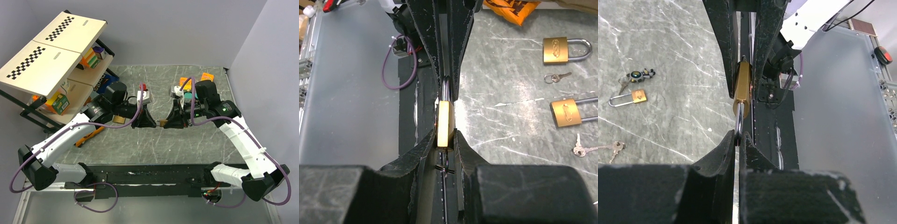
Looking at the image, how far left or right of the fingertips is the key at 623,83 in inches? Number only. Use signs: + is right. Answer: -11.1
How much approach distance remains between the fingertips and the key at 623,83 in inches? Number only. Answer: 9.2
